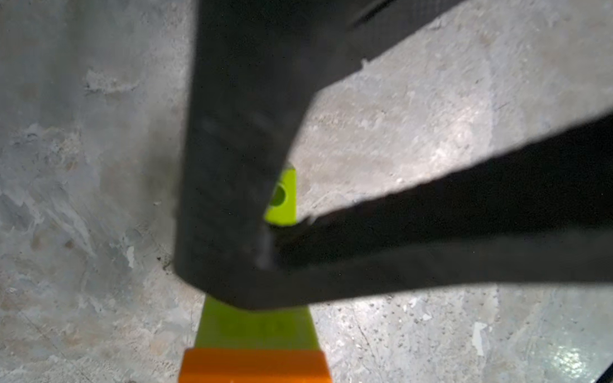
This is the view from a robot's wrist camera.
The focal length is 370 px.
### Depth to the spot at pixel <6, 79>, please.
16.6 centimeters

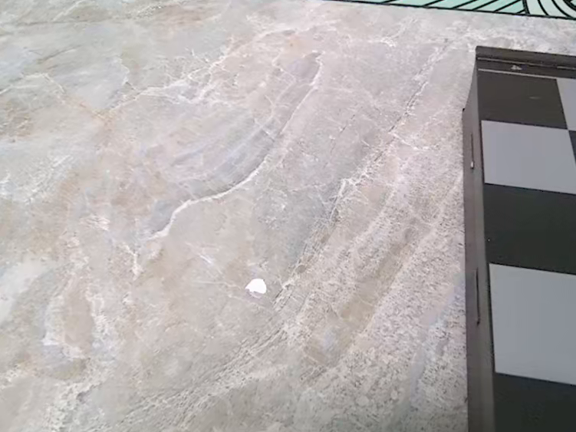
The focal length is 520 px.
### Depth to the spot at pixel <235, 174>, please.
26.6 centimeters

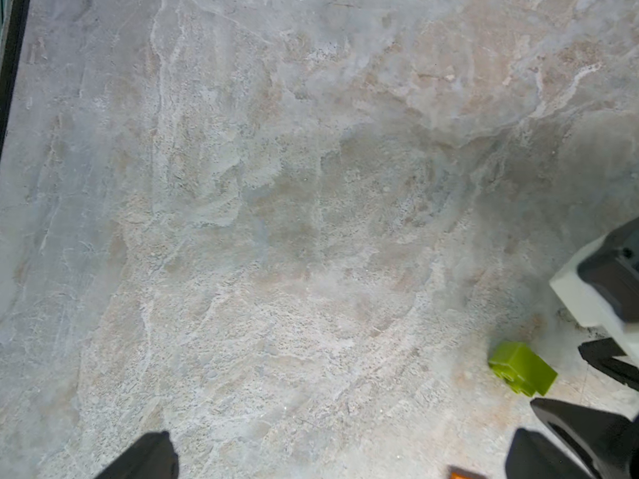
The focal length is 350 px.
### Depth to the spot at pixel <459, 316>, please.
27.7 centimeters

